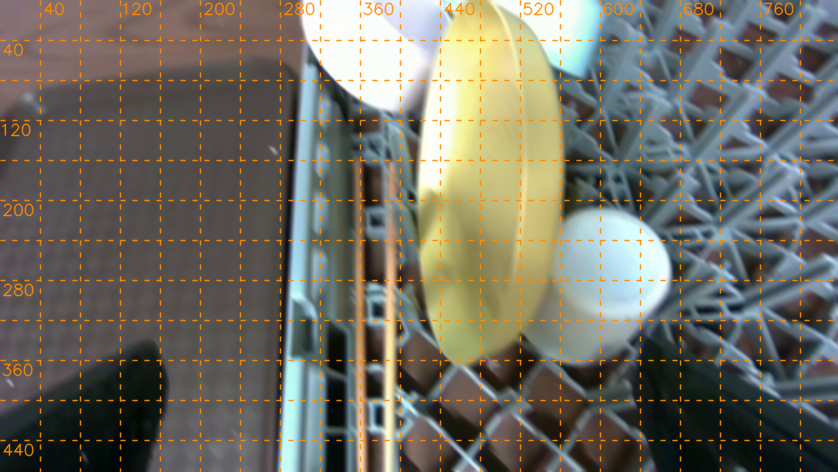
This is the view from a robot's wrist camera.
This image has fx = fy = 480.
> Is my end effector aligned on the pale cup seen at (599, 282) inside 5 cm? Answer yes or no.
No
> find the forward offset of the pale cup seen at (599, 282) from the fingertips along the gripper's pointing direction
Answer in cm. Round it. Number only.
12
